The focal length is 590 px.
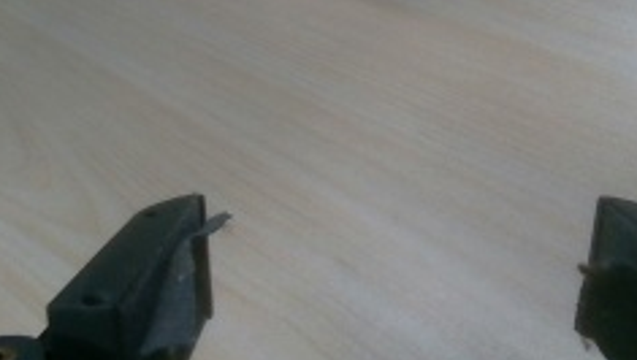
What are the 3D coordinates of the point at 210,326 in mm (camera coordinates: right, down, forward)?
(-28, 38, 155)

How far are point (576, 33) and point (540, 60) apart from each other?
0.016 meters

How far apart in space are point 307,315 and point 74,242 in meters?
0.080

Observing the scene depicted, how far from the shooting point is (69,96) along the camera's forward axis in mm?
224

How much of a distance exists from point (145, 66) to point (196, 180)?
0.065 metres

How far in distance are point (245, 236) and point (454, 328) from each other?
64 millimetres

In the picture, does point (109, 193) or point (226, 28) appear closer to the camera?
point (109, 193)

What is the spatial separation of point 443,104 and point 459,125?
10 mm

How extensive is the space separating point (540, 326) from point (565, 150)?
0.053 m

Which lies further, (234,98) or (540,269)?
(234,98)

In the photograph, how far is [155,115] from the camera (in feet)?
0.681

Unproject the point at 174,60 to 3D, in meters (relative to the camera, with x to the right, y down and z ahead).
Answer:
(-0.053, -0.045, 0.223)

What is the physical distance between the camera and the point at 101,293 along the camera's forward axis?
0.071 metres

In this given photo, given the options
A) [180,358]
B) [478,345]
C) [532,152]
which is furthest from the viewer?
[532,152]

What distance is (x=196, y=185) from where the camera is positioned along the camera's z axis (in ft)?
0.606

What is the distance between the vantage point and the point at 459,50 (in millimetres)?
194

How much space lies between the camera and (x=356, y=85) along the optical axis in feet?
0.640

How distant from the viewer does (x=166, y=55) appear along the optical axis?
0.226m

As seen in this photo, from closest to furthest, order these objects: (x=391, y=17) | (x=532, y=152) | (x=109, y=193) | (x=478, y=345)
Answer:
(x=478, y=345) < (x=532, y=152) < (x=109, y=193) < (x=391, y=17)

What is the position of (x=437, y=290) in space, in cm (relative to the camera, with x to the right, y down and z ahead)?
(3.0, 2.8, 14.7)

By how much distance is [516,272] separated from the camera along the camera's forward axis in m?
0.145

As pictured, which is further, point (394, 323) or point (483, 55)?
point (483, 55)

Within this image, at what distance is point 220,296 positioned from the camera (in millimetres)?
159
